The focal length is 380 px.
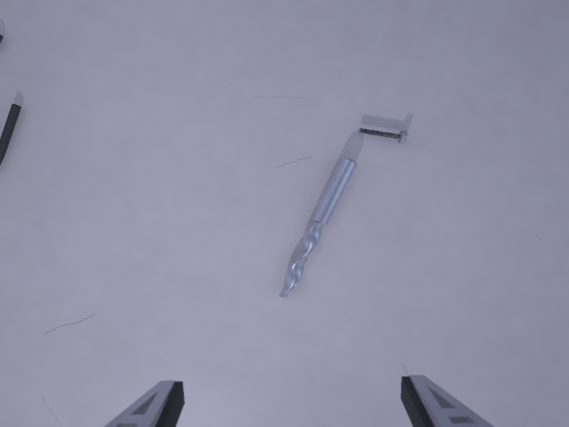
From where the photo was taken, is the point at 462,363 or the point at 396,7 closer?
the point at 396,7

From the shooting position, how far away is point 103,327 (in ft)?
0.77

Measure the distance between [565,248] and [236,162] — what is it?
0.664 ft

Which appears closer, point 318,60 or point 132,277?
point 318,60

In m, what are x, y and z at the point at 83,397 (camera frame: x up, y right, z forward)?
(-0.117, -0.128, 0.243)

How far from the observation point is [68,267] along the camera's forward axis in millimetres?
229

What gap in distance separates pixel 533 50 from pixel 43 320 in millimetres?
326

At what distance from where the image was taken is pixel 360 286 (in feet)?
0.76

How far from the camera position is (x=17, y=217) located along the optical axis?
0.22 m

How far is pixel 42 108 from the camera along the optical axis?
0.21 m

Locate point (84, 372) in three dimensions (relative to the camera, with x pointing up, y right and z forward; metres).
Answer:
(-0.100, -0.126, 0.240)

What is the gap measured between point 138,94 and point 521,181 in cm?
22.4

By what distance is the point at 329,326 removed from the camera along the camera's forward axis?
23.6cm

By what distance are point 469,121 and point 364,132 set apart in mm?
61

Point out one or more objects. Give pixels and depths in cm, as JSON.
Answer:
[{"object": "bolt", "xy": [400, 136], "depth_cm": 21.2}]

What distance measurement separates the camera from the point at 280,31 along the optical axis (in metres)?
0.21

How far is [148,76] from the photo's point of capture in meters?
0.21

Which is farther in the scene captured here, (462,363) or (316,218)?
(462,363)
